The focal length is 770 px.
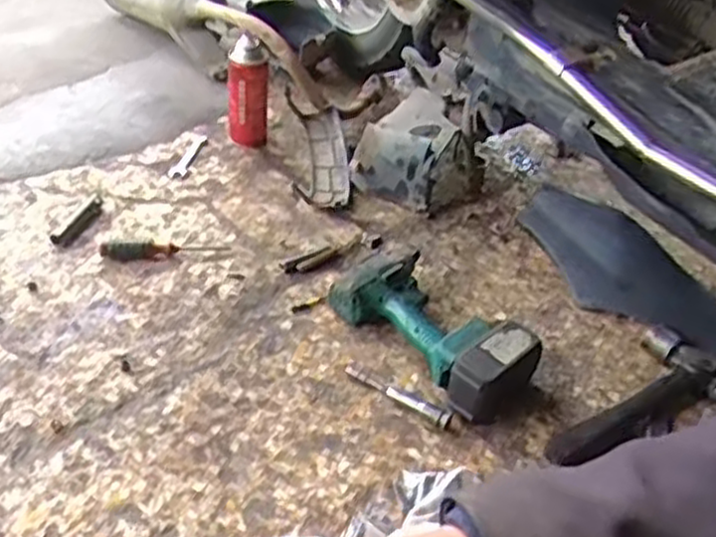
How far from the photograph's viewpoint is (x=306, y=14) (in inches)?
56.80

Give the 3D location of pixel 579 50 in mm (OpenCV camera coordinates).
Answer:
(247, -244, 862)

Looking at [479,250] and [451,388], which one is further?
[479,250]

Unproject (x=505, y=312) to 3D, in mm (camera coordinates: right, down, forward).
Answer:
(197, 59, 1029)

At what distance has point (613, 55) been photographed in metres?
0.857

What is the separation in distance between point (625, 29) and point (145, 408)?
88.5 cm

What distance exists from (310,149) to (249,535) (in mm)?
654

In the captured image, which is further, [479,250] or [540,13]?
[479,250]

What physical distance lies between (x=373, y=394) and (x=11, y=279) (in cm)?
46.9

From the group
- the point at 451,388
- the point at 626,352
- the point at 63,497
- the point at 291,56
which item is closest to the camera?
the point at 63,497

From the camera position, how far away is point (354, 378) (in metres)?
0.903

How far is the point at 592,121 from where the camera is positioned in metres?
0.847

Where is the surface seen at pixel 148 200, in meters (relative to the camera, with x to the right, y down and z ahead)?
(-0.300, -0.097, 1.105)

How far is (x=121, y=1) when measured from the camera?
1.497 metres

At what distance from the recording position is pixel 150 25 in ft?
4.717

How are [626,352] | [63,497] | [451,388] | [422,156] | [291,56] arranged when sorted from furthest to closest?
1. [291,56]
2. [422,156]
3. [626,352]
4. [451,388]
5. [63,497]

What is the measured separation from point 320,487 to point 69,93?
2.830 ft

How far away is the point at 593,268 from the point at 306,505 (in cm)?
52.5

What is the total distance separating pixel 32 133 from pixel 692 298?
3.250 feet

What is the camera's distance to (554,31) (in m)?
0.862

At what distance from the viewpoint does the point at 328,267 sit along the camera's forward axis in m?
1.051

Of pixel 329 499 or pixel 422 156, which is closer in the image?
pixel 329 499

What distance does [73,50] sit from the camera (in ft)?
4.839
